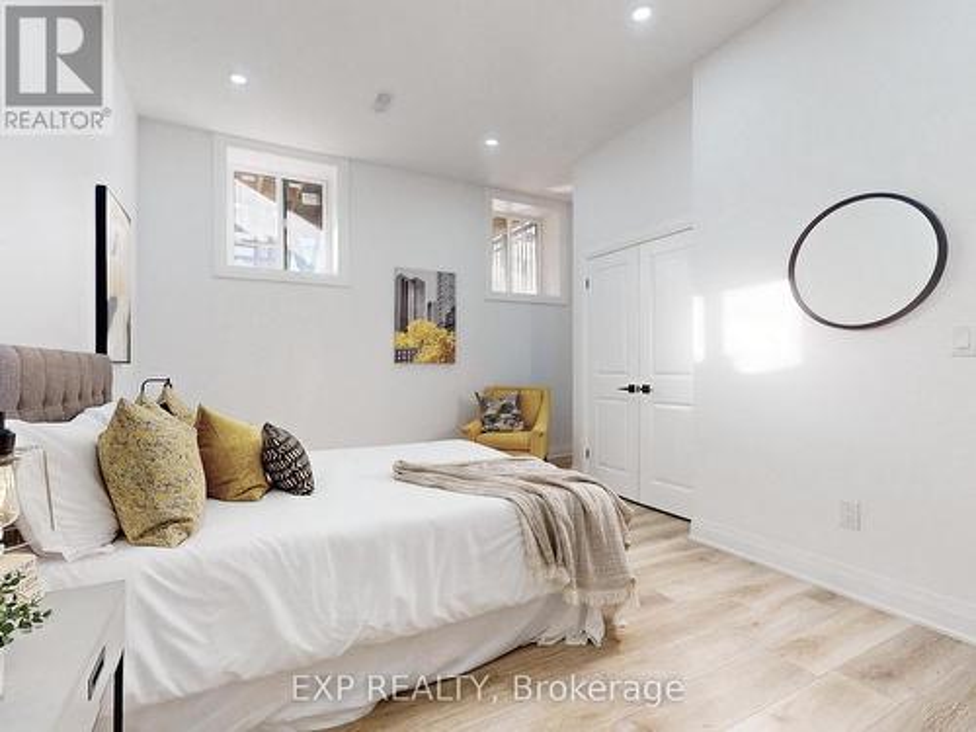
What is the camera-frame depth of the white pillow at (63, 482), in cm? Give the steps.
Edges: (78, 415), (78, 559)
True size across the line of sight ≈ 37.3 cm
Apparent size = 559 − 415 = 144 px
Focal length ≈ 500 px
Depth = focal length × true size / apparent size = 500 × 37.3 / 144 = 129.5 cm
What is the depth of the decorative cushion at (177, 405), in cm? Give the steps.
Edges: (161, 390), (195, 425)
True size across the line of sight ≈ 20.6 cm
Apparent size = √((195 − 161)² + (425 − 390)²) = 49 px
Depth = focal length × true size / apparent size = 500 × 20.6 / 49 = 210.2 cm
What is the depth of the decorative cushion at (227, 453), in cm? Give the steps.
Edges: (210, 408), (223, 501)
True size across the line of sight ≈ 33.4 cm
Apparent size = √((223 − 210)² + (501 − 408)²) = 94 px
Depth = focal length × true size / apparent size = 500 × 33.4 / 94 = 177.7 cm
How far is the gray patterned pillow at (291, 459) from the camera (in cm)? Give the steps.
Edges: (276, 425), (292, 495)
True size across the line of sight ≈ 27.0 cm
Apparent size = √((292 − 276)² + (495 − 425)²) = 72 px
Depth = focal length × true size / apparent size = 500 × 27.0 / 72 = 187.5 cm
